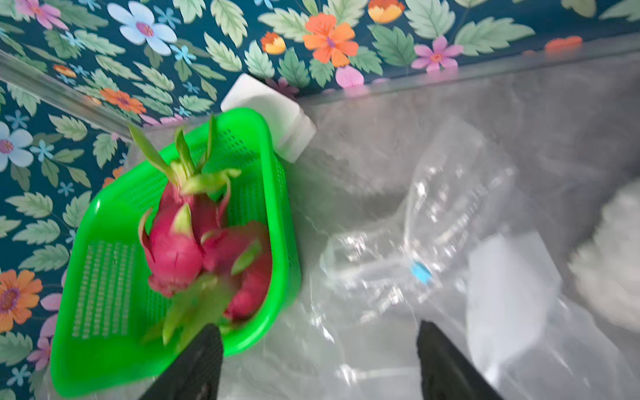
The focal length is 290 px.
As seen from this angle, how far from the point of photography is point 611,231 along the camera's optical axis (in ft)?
0.682

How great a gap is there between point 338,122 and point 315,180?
0.286 feet

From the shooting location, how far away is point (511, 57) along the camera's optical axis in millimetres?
338

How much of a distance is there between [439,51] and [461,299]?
266mm

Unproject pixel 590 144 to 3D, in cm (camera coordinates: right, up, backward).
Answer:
(25.6, 5.0, -27.9)

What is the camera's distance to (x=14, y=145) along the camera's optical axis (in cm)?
53.6

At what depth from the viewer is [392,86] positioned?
401 mm

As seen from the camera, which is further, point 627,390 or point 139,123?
point 139,123

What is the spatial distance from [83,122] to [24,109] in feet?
0.320

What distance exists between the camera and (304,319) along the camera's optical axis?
35.6 cm

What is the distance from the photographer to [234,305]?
0.928 ft

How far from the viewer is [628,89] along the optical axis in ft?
0.913

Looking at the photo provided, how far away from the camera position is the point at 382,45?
358 millimetres

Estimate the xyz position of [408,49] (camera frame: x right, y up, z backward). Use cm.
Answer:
(11.2, 17.8, -35.6)

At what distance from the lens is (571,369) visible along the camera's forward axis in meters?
0.247

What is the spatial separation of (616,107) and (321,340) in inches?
14.48

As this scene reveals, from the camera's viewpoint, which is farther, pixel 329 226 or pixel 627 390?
pixel 329 226

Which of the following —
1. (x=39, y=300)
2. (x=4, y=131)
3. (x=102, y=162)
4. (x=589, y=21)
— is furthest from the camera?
(x=102, y=162)

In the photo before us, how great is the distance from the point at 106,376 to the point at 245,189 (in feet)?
0.883

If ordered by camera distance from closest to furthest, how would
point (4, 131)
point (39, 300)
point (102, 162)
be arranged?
point (4, 131)
point (39, 300)
point (102, 162)

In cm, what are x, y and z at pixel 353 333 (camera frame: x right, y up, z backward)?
(3.5, -13.3, -32.8)

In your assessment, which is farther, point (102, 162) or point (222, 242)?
point (102, 162)

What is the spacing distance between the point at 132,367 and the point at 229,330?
15.2 centimetres
